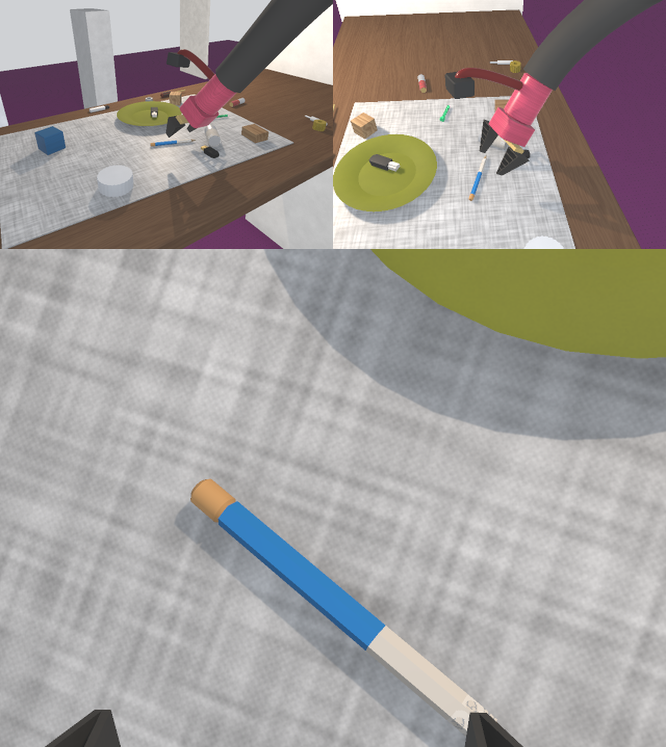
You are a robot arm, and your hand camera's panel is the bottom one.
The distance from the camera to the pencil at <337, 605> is 0.15 metres.
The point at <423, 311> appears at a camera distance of 0.16 metres.
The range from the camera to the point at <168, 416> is 0.17 metres.
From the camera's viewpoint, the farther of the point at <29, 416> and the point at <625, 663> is the point at <29, 416>.
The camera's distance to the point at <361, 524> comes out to 0.15 metres.
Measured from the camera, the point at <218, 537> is 0.16 metres away.
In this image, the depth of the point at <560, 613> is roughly 0.14 metres.
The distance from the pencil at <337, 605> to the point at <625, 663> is 0.06 metres.
